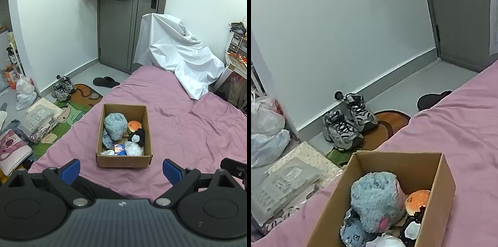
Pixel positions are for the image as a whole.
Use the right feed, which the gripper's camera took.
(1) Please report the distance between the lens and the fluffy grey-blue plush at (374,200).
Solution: 0.49 meters.
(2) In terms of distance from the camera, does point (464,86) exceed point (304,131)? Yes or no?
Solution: No.
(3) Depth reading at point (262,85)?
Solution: 1.67 meters.
